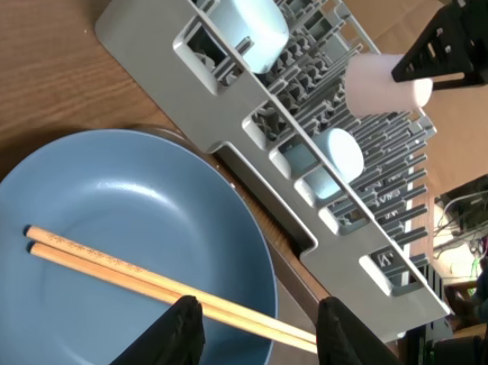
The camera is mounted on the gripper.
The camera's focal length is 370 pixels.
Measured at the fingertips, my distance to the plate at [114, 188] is 214 millimeters.
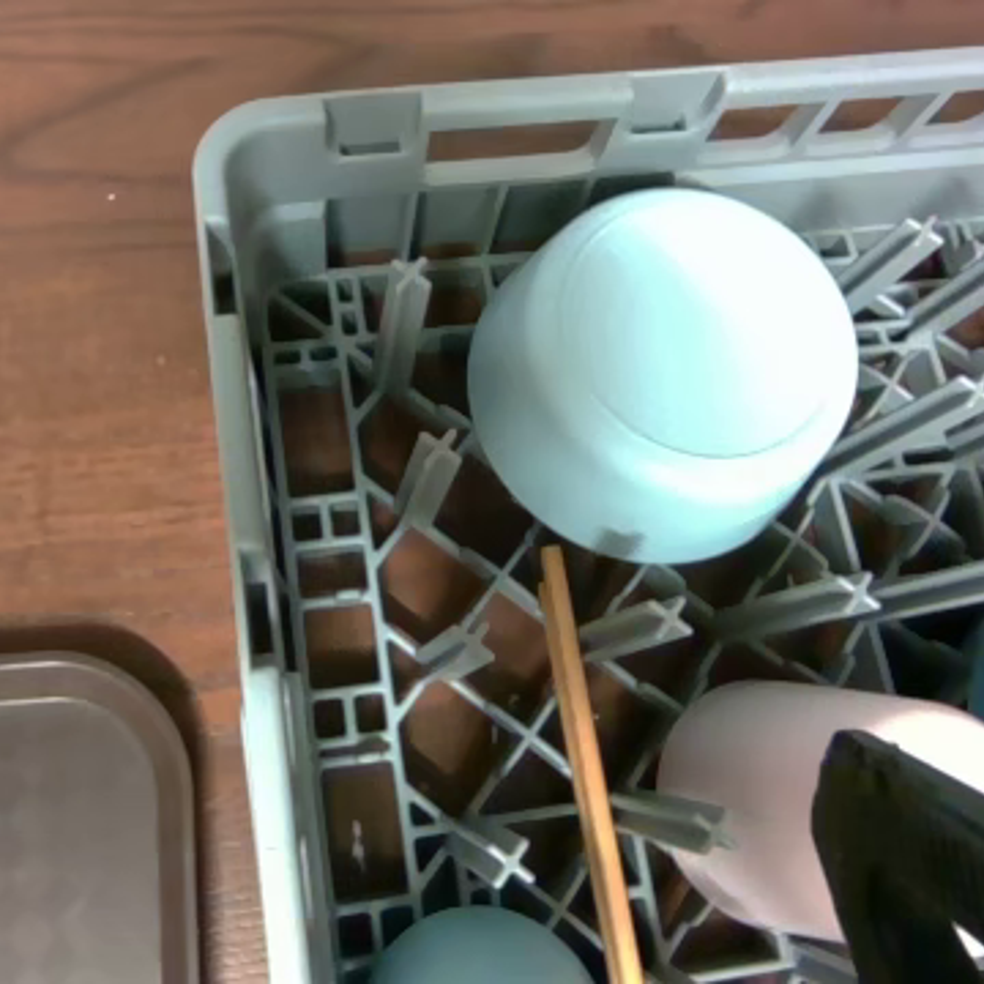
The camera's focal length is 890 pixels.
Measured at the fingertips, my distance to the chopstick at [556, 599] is 209 millimeters.
